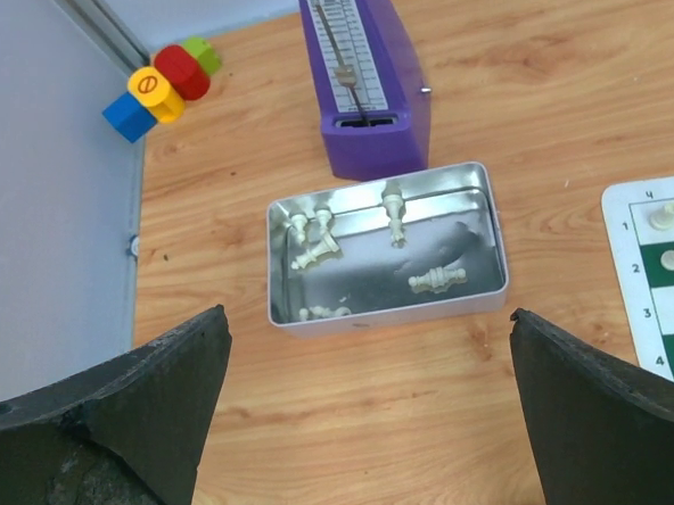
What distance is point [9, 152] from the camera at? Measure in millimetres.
Approximately 430 mm
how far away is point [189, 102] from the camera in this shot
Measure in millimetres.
Approximately 582 mm
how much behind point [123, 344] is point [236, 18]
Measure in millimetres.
Approximately 114 mm
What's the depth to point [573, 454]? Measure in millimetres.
Approximately 100 mm
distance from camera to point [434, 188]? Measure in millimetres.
Approximately 422 mm
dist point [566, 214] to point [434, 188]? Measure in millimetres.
Approximately 115 mm
